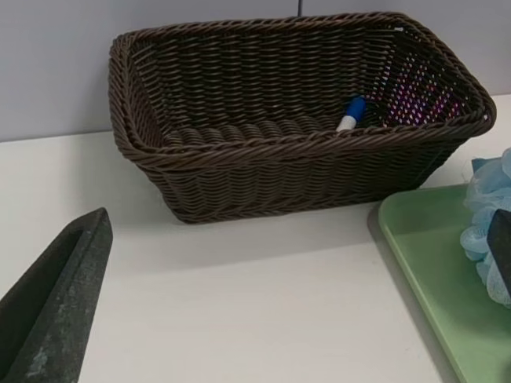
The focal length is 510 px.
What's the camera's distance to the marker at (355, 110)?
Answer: Somewhere near 52.4 centimeters.
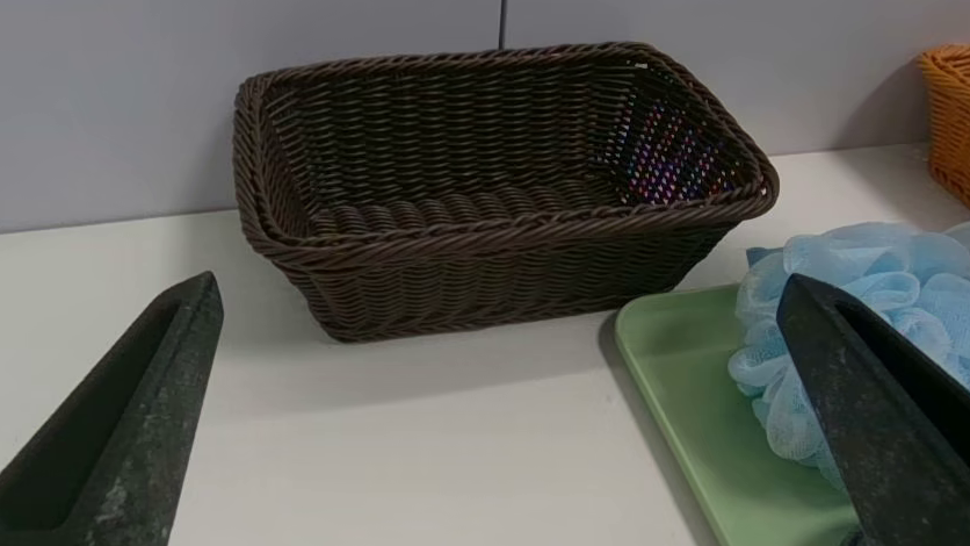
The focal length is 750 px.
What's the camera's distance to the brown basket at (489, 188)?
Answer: Somewhere near 56.5 centimeters.
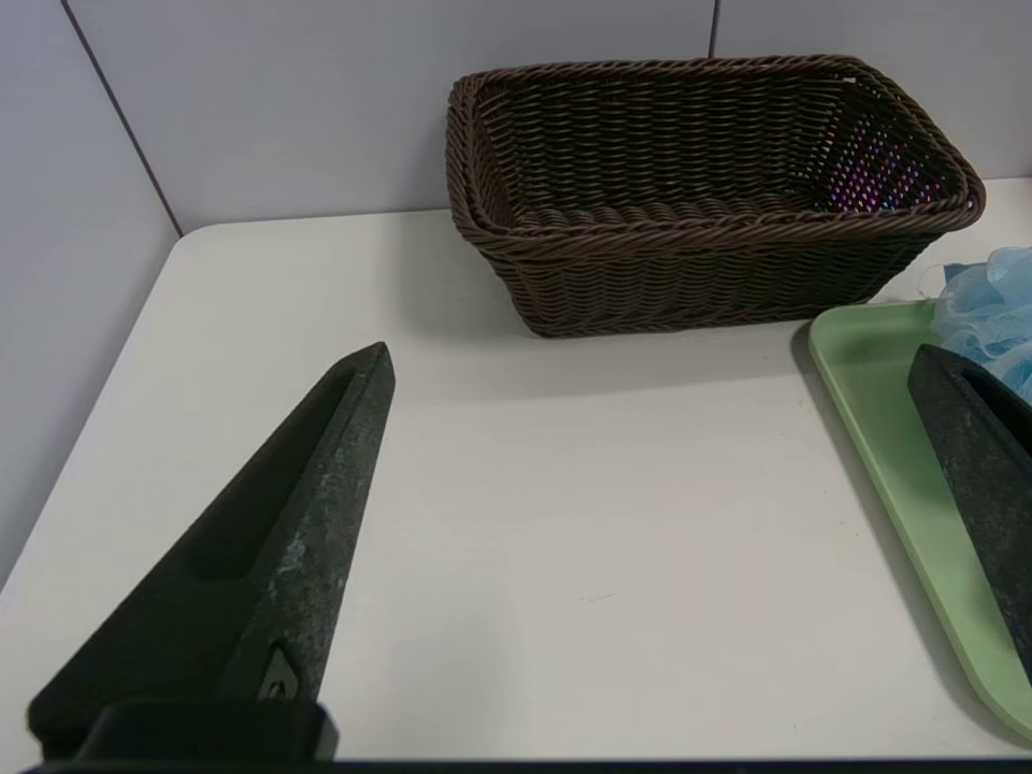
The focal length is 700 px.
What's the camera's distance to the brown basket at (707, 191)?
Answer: Somewhere near 53.7 centimeters.
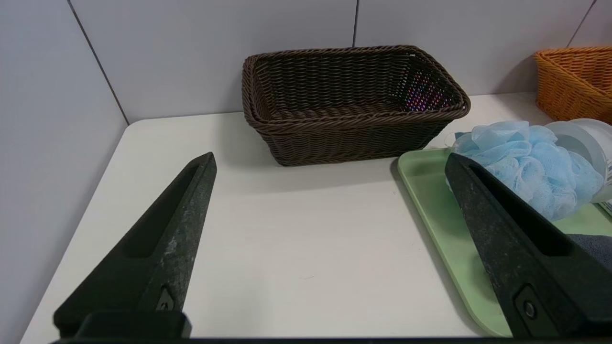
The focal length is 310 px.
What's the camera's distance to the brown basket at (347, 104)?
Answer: Somewhere near 56.0 centimeters.
